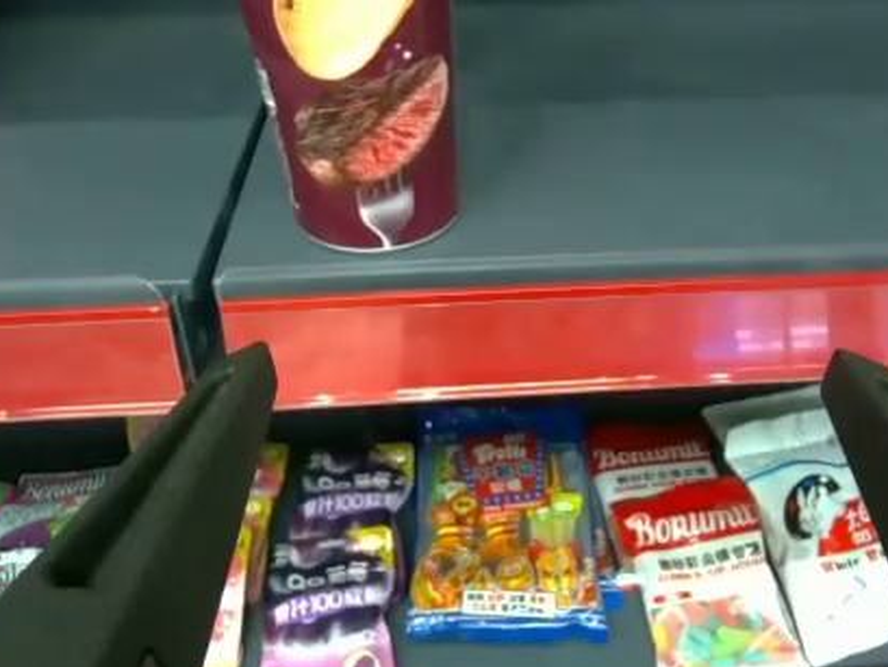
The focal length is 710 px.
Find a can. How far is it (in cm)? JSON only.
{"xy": [354, 55], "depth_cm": 21.4}
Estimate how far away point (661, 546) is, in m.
0.601
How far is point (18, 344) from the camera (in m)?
0.248
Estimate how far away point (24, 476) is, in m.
0.685
